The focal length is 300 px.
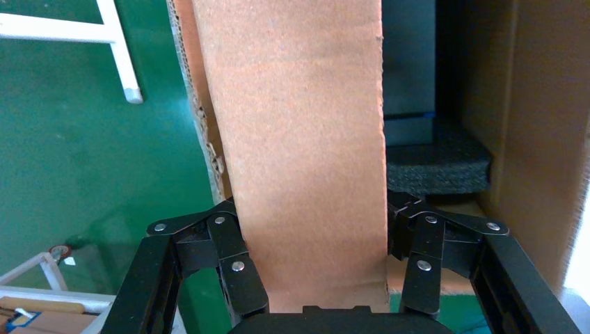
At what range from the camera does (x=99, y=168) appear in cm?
145.3

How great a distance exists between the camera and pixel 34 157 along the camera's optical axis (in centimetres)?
150.2

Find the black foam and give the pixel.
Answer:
(435, 157)

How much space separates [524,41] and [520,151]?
4.27 inches

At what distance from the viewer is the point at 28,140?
1.461 meters

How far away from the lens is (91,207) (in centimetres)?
158.2

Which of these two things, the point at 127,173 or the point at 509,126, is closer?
the point at 509,126

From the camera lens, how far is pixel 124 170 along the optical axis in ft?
4.692

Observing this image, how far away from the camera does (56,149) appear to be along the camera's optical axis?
1458 millimetres

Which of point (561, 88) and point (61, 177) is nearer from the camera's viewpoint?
point (561, 88)

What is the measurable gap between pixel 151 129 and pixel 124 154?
21.8cm

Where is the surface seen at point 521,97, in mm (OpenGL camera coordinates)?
(229, 74, -304)

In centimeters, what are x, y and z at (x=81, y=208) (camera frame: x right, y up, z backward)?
(-113.9, -20.1, -159.7)

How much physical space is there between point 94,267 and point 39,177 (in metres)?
0.612

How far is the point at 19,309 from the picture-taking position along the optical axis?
1.189 meters

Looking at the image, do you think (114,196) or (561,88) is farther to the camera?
(114,196)

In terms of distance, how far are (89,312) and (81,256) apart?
0.792m

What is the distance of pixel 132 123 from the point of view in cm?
130.2
